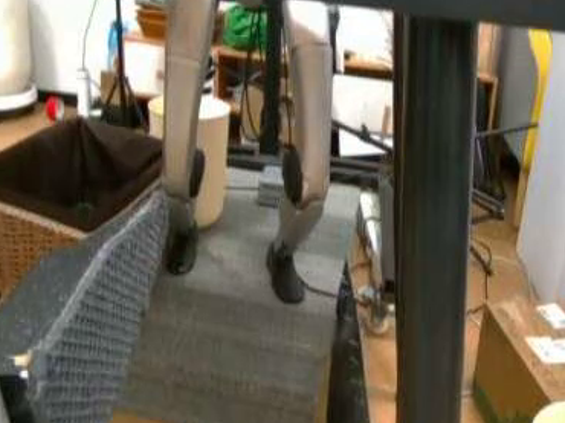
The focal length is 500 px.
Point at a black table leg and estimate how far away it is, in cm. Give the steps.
Position in the image: (434, 290)
Edge pixels: (396, 274), (466, 274)
Apparent span = 466 - 396 = 70 px
Physical span ~ 4.7 cm
Distance from the camera = focal length * physical span / apparent span = 500 * 4.7 / 70 = 33.6 cm
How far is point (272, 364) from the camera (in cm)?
103.8
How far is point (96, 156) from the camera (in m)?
1.360
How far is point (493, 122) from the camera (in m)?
2.238
